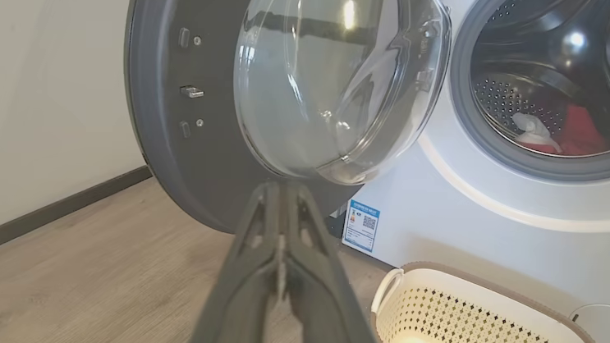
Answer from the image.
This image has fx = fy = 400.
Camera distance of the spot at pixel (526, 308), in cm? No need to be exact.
64 cm
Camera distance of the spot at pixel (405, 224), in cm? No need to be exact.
82 cm
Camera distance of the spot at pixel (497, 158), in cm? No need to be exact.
68 cm
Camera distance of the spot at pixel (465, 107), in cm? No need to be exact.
67 cm
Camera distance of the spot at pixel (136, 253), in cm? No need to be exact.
91 cm
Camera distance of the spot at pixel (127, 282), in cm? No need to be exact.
83 cm
